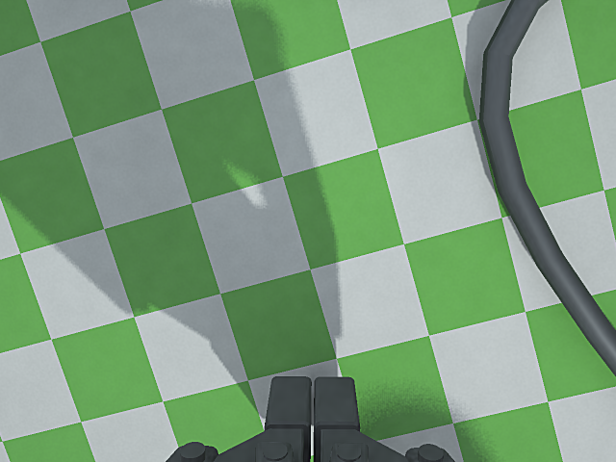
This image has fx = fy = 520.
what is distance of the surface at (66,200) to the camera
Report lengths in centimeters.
The camera is 13.1 centimeters from the surface at (66,200).
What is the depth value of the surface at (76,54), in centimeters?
Close to 12.6 centimeters.
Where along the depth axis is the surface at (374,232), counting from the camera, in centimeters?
Looks like 12.5 centimeters.
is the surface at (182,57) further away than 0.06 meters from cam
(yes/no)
Yes.
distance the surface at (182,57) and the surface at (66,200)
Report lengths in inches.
Roughly 1.8 inches in a straight line.
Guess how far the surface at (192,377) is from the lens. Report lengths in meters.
Close to 0.135 meters.
